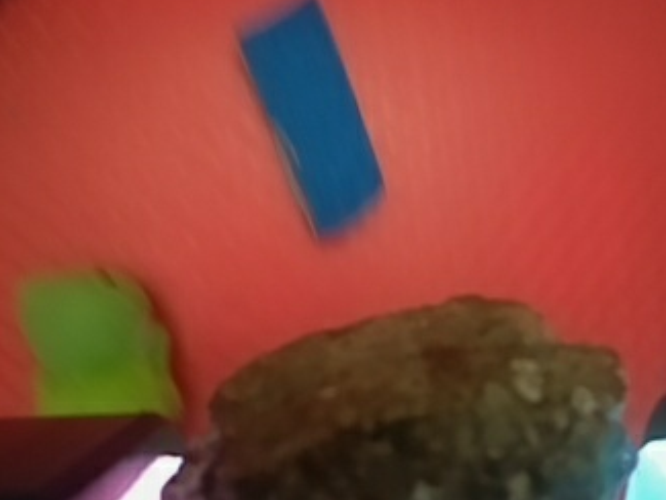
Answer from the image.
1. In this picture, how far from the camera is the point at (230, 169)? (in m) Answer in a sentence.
The z-distance from the camera to the point at (230, 169) is 0.222 meters.
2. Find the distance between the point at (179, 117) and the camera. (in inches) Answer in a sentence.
The z-distance from the camera to the point at (179, 117) is 8.6 inches.
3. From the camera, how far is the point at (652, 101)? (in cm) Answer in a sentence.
The estimated depth of the point at (652, 101) from the camera is 23.1 centimeters.
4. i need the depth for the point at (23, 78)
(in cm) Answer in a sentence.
The z-distance from the camera to the point at (23, 78) is 21.4 centimeters.
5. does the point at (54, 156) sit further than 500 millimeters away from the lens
No.
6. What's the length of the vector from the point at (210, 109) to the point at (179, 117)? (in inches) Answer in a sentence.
The vector from the point at (210, 109) to the point at (179, 117) has a length of 0.4 inches.
